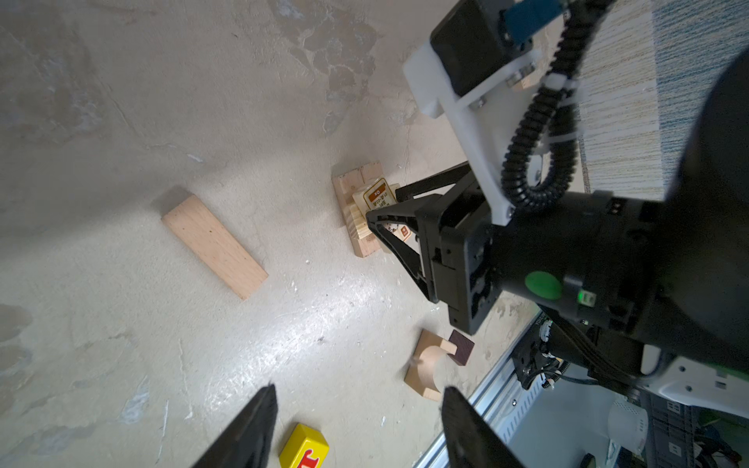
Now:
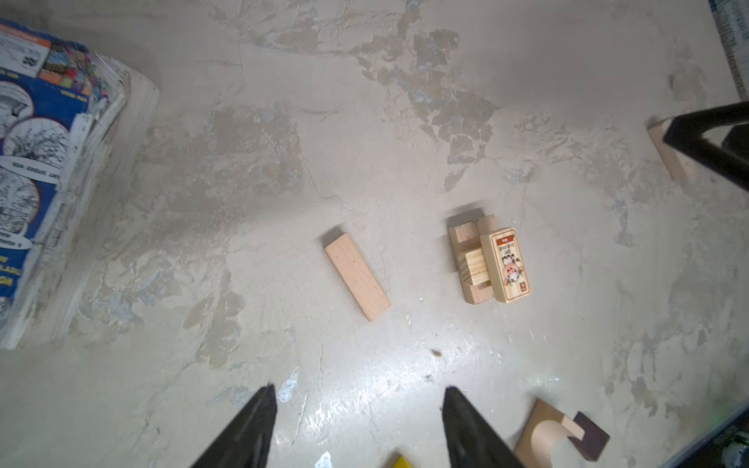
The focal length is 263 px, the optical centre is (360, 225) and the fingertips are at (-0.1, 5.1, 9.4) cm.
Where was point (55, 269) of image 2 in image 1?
out of view
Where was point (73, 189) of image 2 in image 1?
out of view
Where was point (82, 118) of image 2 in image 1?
out of view
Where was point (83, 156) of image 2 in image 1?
out of view
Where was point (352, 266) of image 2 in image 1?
[209, 238]
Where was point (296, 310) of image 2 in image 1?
[132, 307]
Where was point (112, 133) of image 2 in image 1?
out of view
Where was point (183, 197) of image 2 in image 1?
out of view
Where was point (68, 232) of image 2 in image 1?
out of view
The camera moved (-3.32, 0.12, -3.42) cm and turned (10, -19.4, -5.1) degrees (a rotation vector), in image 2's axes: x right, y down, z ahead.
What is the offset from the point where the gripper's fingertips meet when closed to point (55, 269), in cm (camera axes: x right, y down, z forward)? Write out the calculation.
Match in image 1: out of view, so can't triangulate
Depth by eye: about 17.8 cm
Right of the camera: about -20.7 cm
Down from the camera: about 2.8 cm
From the fingertips = (right, down, depth) - fingertips = (-20.7, 2.8, 17.8) - (-0.1, 5.1, 9.4) = (-20.6, -2.3, 8.4) cm
Between the fingers? no
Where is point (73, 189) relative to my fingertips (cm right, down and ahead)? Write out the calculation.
Match in image 1: out of view, so can't triangulate
Depth by eye: about 18.1 cm
Right of the camera: about -19.8 cm
Down from the camera: about -2.3 cm
From the fingertips = (right, down, depth) - fingertips = (-19.8, -2.3, 18.1) - (-0.1, 5.1, 9.4) = (-19.7, -7.4, 8.7) cm
Between the fingers? no
